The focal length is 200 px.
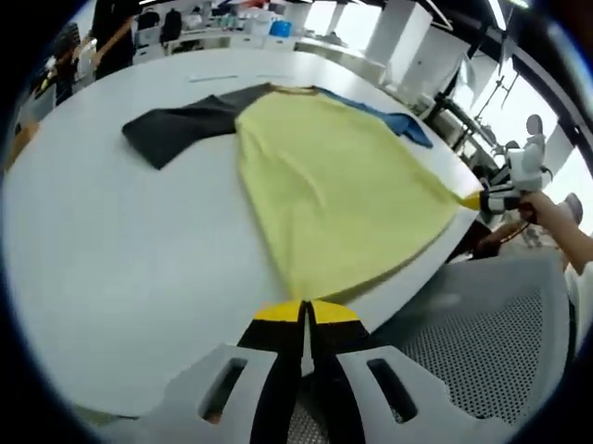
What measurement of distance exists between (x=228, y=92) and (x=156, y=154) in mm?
217

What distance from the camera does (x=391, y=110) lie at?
1.665ft

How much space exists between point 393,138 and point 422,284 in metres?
0.285

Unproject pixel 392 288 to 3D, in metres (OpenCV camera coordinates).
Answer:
(0.083, 0.067, 0.165)

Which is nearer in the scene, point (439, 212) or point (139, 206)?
point (139, 206)

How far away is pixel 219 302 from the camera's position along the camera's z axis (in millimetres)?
125

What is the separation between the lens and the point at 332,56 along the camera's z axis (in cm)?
223.6

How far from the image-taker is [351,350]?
0.063 meters

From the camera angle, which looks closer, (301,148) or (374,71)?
(301,148)

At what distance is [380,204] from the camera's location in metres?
0.223

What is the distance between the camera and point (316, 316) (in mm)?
90

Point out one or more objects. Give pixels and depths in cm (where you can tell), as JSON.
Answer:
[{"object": "blue sleeve", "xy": [394, 120], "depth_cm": 41.9}, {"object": "dark grey sleeve", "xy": [180, 129], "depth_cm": 20.7}, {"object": "white round table", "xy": [120, 269]}, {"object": "grey mesh chair", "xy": [482, 342]}]

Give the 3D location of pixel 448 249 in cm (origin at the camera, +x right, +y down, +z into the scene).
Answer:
(20.2, 4.4, 21.9)

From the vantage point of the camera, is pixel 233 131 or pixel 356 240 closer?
pixel 356 240

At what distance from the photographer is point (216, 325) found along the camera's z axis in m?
0.115

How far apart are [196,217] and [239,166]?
7.8 centimetres

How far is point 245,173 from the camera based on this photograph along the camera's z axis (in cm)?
19.9

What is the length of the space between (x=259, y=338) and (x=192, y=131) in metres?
0.253
